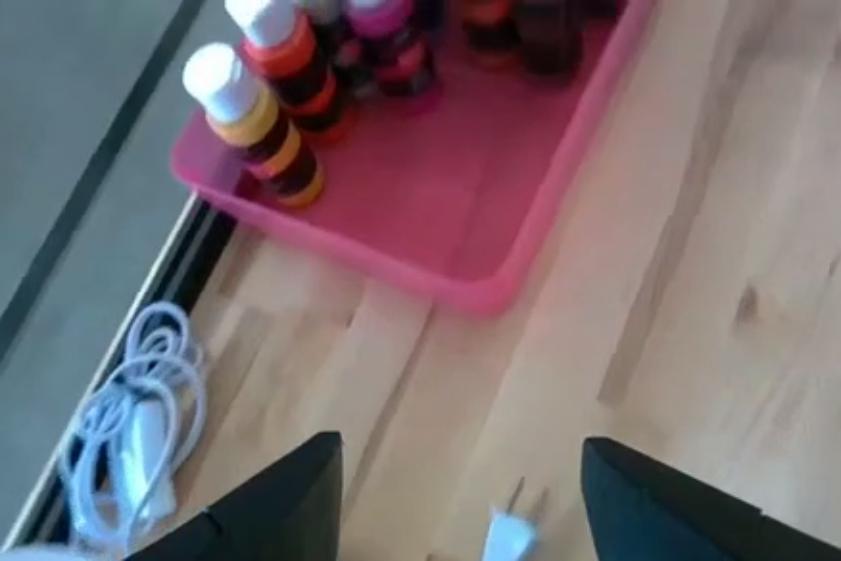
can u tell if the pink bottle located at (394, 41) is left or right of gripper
left
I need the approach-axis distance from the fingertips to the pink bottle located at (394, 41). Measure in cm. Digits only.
24.7
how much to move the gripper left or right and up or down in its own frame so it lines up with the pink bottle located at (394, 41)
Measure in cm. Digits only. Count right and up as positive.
[-1.7, 9.5]
